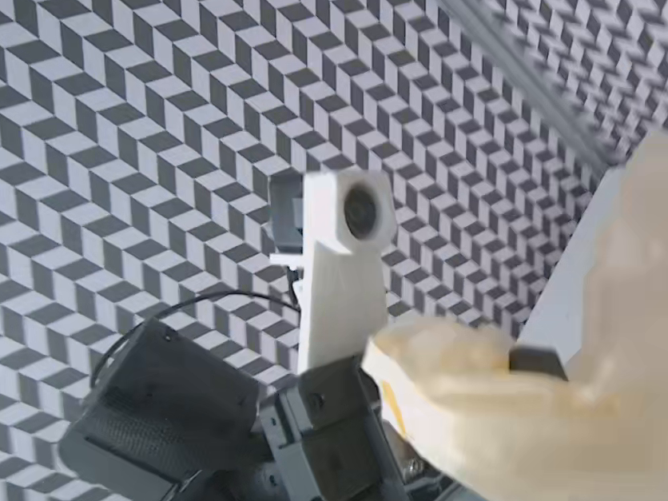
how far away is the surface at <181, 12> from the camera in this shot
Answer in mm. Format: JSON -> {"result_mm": 632}
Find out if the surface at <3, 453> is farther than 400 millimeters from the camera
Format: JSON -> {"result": true}
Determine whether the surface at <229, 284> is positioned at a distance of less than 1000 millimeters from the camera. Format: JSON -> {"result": true}
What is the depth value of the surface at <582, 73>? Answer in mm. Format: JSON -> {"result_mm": 676}
